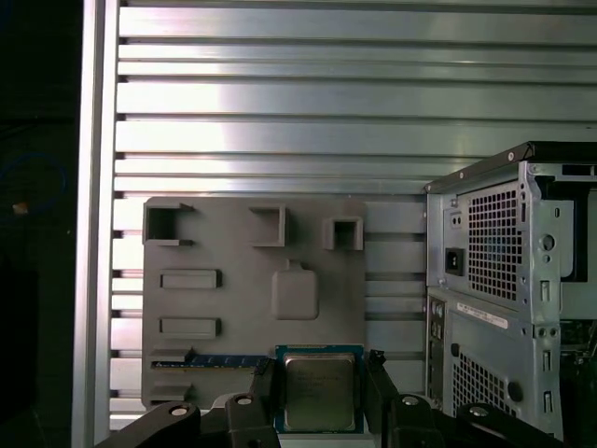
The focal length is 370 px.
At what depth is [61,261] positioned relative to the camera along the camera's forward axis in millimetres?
1219

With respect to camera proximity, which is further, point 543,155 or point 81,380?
point 81,380

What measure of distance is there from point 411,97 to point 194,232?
26.0 cm

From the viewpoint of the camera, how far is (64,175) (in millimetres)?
1227

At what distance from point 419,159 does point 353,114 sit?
8.2 cm

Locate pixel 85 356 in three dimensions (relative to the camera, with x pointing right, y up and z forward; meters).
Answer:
(-0.215, -0.129, 0.371)

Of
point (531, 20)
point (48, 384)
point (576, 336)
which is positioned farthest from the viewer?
point (48, 384)

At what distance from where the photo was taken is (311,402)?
15.3 centimetres

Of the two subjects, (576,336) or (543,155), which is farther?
(576,336)

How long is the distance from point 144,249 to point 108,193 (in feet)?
0.226

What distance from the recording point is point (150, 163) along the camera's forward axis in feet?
1.238

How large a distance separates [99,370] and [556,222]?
0.409 meters

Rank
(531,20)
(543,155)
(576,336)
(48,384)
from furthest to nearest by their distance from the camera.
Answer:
(48,384), (531,20), (576,336), (543,155)

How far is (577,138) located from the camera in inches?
14.92

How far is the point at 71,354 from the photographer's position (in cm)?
121.2

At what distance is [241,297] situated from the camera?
36.5 cm

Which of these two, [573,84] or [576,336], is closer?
[576,336]

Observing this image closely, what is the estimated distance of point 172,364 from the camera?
340 mm

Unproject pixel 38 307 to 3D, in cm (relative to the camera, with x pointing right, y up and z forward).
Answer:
(-85.8, -26.0, 121.3)

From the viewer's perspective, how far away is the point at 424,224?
1.227 feet

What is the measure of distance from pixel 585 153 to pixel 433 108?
19.3 cm

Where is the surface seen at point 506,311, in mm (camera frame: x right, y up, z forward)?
(135, -53, 236)

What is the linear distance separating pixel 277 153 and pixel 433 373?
0.261m
